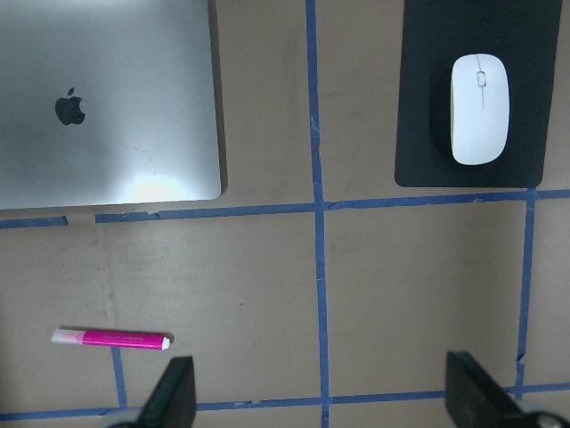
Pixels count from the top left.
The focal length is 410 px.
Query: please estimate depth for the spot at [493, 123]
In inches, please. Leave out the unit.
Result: 16.6
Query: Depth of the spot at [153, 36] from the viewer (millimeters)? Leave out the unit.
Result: 423
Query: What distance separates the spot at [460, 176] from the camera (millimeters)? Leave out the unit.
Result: 459
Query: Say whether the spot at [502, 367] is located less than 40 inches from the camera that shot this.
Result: yes
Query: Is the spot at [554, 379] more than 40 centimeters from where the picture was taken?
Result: yes
